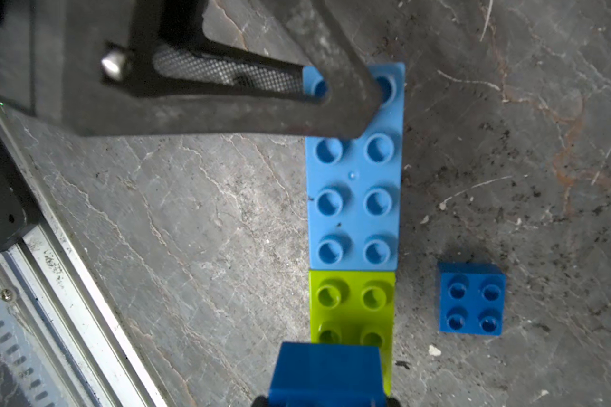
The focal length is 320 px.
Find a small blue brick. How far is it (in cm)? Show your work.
Pixel: (473, 285)
Edge pixels: (469, 333), (472, 264)
Apparent size = sqrt((472 - 469)^2 + (333 - 264)^2) = 69 px
Physical size: about 3.4 cm
Depth = focal length * physical size / apparent size = 320 * 3.4 / 69 = 15.8 cm
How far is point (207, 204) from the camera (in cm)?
21.1
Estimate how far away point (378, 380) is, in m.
0.090
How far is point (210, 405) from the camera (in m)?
0.241
